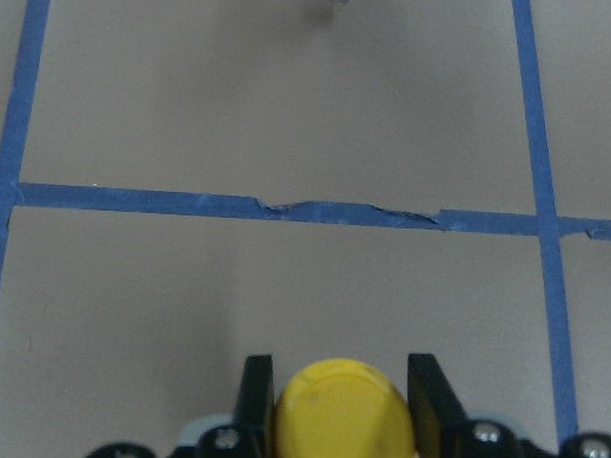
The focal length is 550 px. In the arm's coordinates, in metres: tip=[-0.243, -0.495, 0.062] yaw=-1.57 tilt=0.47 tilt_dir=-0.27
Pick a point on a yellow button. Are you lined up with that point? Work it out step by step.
Yellow button: at (341, 416)
Spot straight below the gripper: (339, 389)
Gap right in the picture ≈ -0.003 m
Gap up in the picture ≈ -0.007 m
Picture right, in the arm's axes = (cos(yaw), sin(yaw)) = (cos(-1.57), sin(-1.57)) = (0.001, -1.000)
Picture up, in the arm's axes = (-sin(yaw), cos(yaw)) = (1.000, 0.001)
Move = gap right · picture right + gap up · picture up = -0.003 · (0.001, -1.000) + (-0.007) · (1.000, 0.001) = (-0.007, 0.003) m
Target = tip + move = (-0.243, -0.495) + (-0.007, 0.003) = (-0.250, -0.492) m
Length of the move = √((-0.007)² + 0.003²) = 0.008 m
Lined up (within 0.02 m)? 0.008 < 0.02, so yes
